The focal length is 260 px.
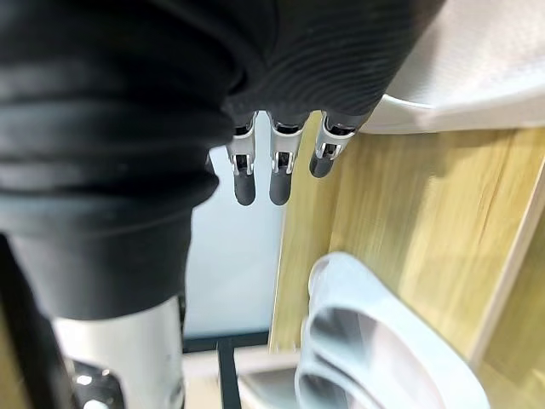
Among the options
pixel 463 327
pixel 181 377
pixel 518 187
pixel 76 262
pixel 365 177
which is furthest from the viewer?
pixel 365 177

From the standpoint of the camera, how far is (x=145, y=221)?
0.046 meters

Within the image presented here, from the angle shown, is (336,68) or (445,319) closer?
(336,68)

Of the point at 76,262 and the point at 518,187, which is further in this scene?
the point at 518,187

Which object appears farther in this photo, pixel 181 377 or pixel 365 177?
pixel 365 177

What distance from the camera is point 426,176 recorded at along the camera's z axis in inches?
8.35

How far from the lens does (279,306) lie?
417 mm

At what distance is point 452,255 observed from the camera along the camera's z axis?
18.9cm

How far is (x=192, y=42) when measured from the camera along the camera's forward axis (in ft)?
0.137

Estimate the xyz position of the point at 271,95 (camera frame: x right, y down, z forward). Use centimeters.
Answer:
(0.2, -3.0, 6.6)

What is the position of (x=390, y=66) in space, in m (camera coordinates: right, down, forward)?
(0.032, -0.037, 0.066)

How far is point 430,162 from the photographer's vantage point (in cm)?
20.7

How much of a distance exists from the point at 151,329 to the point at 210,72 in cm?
5.2

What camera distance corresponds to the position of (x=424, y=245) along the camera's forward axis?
213 millimetres

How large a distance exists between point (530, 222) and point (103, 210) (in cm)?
22.5

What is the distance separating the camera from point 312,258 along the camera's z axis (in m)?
0.399

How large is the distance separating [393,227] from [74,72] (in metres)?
0.262

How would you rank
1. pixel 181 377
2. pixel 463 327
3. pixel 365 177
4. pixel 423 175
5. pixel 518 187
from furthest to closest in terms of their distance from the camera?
pixel 365 177 > pixel 423 175 > pixel 463 327 > pixel 518 187 > pixel 181 377

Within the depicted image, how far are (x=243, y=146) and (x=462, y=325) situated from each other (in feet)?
0.653

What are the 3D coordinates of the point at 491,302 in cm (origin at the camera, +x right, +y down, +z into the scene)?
(15.1, 5.9, 17.0)

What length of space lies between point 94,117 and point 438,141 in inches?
9.11

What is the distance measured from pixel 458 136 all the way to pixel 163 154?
213mm

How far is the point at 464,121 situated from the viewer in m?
0.154
